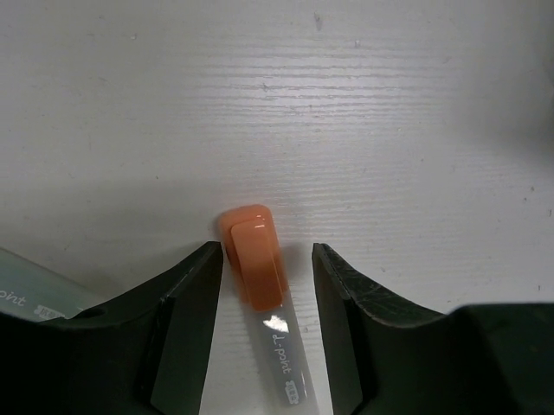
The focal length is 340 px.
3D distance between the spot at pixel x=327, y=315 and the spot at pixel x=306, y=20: 12.6 centimetres
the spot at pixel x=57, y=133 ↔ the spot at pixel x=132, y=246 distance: 5.6 centimetres
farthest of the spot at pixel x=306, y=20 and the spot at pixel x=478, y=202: the spot at pixel x=478, y=202
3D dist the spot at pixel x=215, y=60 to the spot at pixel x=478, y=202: 15.1 centimetres
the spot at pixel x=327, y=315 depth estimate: 10.8 centimetres
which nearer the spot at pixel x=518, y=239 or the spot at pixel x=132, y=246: the spot at pixel x=132, y=246
